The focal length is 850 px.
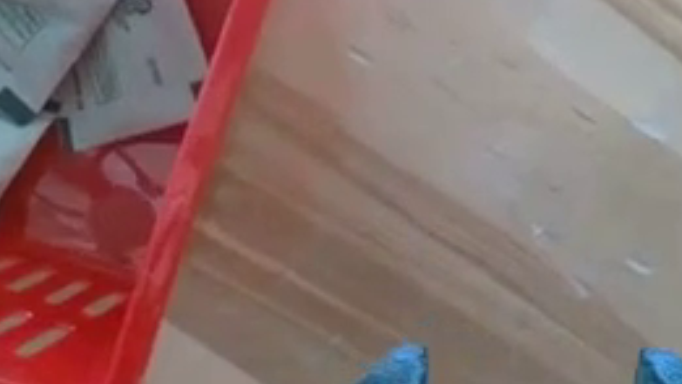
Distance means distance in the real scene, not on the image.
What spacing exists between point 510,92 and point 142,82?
2.89 inches

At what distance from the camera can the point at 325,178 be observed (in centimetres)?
17.9

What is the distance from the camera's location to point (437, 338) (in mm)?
176

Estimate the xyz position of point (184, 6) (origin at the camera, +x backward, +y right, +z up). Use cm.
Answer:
(-17.1, -2.9, 3.5)

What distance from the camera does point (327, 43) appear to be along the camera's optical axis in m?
0.180

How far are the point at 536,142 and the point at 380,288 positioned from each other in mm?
45

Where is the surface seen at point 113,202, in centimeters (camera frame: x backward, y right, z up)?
(-18.0, -4.5, -0.2)

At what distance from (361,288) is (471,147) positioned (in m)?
0.037

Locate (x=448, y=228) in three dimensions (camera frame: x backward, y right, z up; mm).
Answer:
(-176, 23, -8)

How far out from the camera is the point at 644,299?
0.173 m

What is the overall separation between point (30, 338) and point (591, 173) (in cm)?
11.0

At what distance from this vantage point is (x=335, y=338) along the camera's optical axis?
17.7 centimetres

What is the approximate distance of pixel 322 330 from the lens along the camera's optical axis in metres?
0.177

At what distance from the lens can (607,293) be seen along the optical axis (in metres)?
0.173

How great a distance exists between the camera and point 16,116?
0.176m

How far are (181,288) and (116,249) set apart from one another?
0.049ft

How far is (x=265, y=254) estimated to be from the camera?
7.04 inches

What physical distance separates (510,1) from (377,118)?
0.123ft
